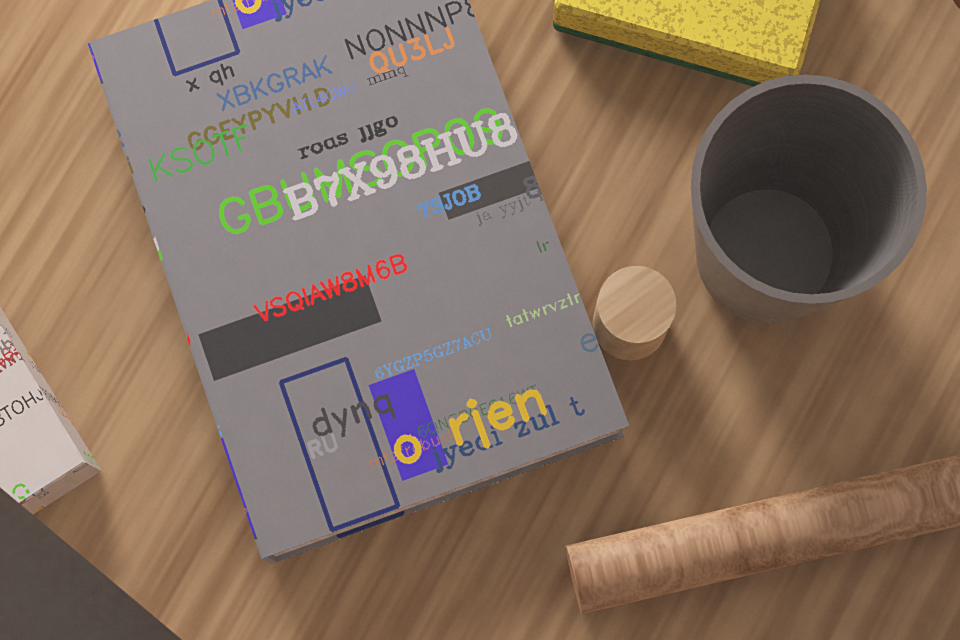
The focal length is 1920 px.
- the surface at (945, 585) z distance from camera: 70.1 cm.
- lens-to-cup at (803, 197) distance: 72.1 cm.
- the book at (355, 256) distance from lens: 69.3 cm.
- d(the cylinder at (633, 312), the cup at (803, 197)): 8.9 cm.
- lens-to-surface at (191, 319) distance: 68.9 cm.
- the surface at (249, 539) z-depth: 70.6 cm.
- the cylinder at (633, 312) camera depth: 68.1 cm.
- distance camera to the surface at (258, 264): 69.3 cm.
